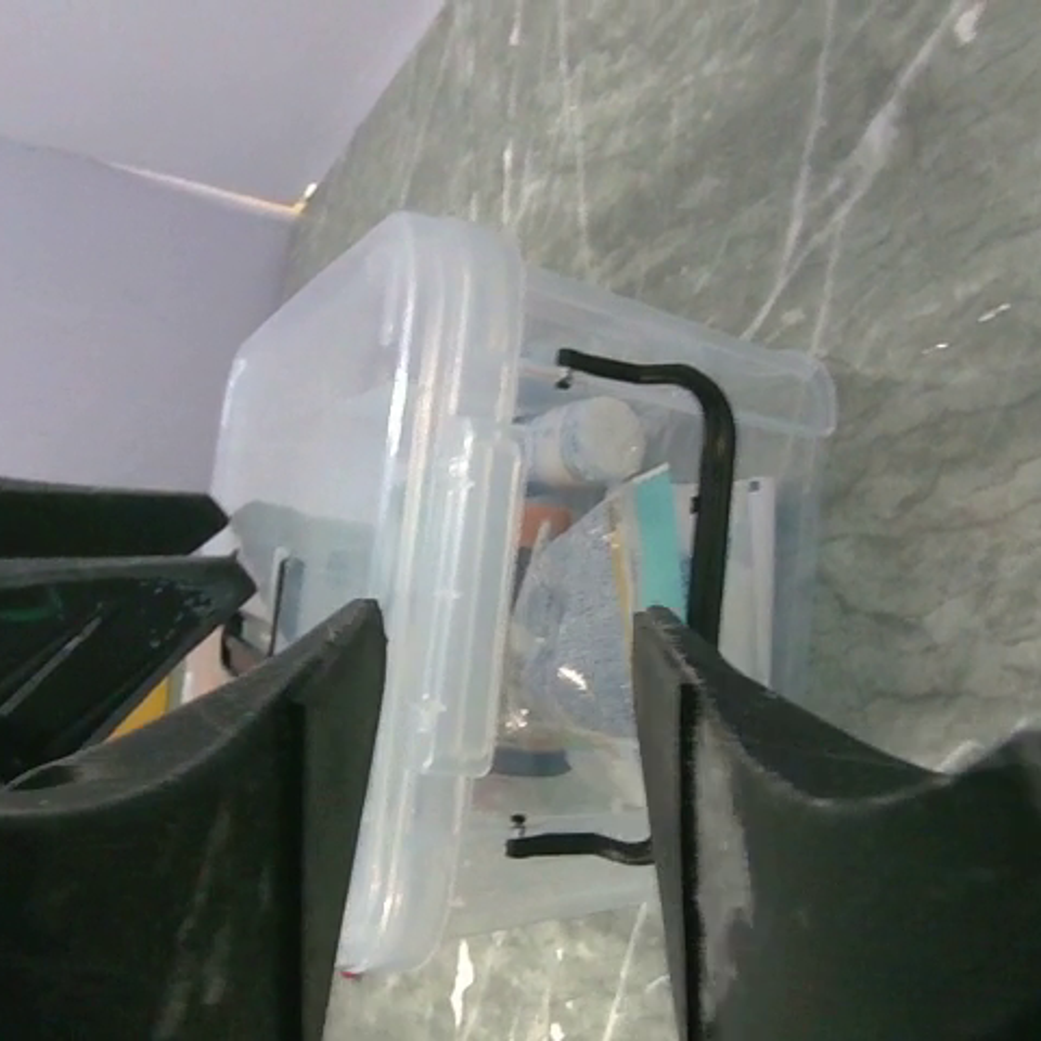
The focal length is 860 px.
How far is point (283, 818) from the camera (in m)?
0.09
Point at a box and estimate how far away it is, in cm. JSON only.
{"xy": [397, 450], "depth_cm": 17.2}
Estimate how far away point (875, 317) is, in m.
0.24
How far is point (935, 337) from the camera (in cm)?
21.9
